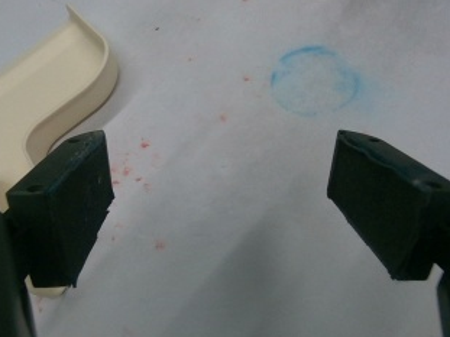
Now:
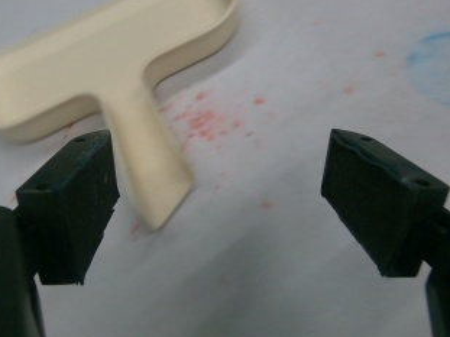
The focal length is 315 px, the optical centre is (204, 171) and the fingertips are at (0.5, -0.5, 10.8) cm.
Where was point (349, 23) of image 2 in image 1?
[217, 55]
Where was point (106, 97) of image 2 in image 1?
out of view
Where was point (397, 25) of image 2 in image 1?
[257, 49]
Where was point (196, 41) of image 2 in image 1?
[77, 98]
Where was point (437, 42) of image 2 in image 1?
[292, 59]
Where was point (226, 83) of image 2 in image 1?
[114, 133]
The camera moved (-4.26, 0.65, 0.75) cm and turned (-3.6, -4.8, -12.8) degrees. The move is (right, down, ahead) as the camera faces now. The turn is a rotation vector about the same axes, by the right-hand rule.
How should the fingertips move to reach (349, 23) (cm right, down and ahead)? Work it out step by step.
Match in image 1: (217, 55)
Lens distortion: small
Without the rotation = (217, 55) rotated by (3.6, 4.8, 12.8) degrees = (273, 40)
Disparity in x = 273 − 349 = -76 px
Pixels from centre = 273 − 204 = 69 px
Depth = (focal length × move right − pixels from centre × move ahead) ÷ disparity = (315 × (-4.26) − 69 × 0.75) ÷ (-76) = (-1341.9 − 51.75) ÷ (-76) = -1393.65 ÷ (-76) = 18.3 cm
Right of the camera = (x − centre x) × depth ÷ focal length = (349 − 204) × 18.3 ÷ 315 = 8.4 cm
Down from the camera = (y − centre y) × depth ÷ focal length = (23 − 171) × 18.3 ÷ 315 = -8.6 cm
Offset = (right, down, depth) − fingertips = (8.4, -8.6, 18.3) − (0.5, -0.5, 10.8) = (7.9, -8.1, 7.5) cm
Between the fingers? no
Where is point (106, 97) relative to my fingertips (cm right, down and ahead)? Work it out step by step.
Match in image 1: out of view, so can't triangulate
Depth ≈ 19.2 cm
Right of the camera = (x − centre x) × depth ÷ focal length = (106 − 204) × 19.2 ÷ 315 = -6.0 cm
Down from the camera = (y − centre y) × depth ÷ focal length = (97 − 171) × 19.2 ÷ 315 = -4.5 cm
Offset = (right, down, depth) − fingertips = (-6.0, -4.5, 19.2) − (0.5, -0.5, 10.8) = (-6.5, -4.0, 8.4) cm
Between the fingers? no
